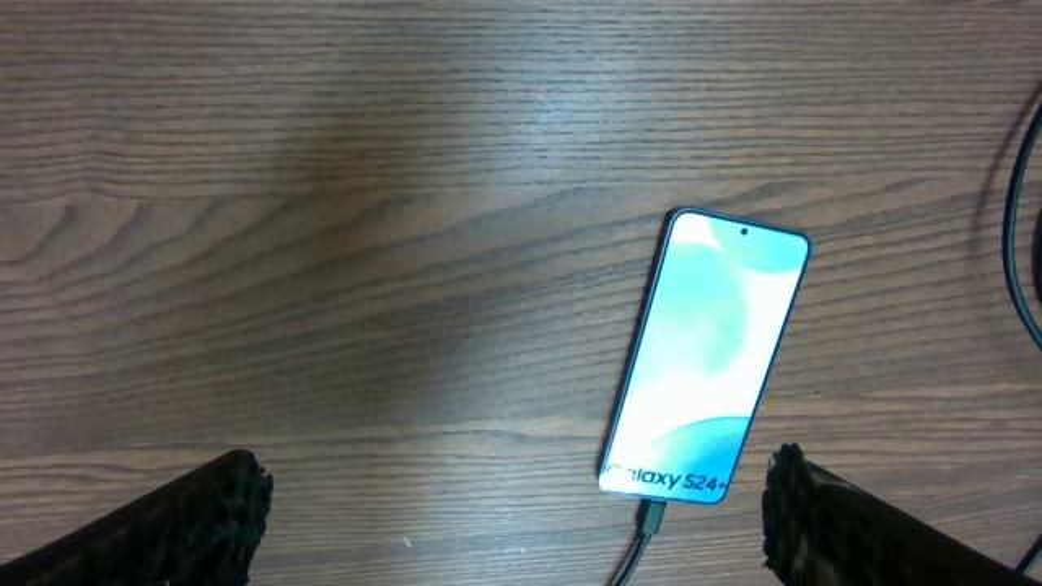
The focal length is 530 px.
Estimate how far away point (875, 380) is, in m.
0.298
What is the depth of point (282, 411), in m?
0.269
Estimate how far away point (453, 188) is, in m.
0.248
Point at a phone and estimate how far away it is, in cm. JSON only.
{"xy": [728, 259], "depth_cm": 26.1}
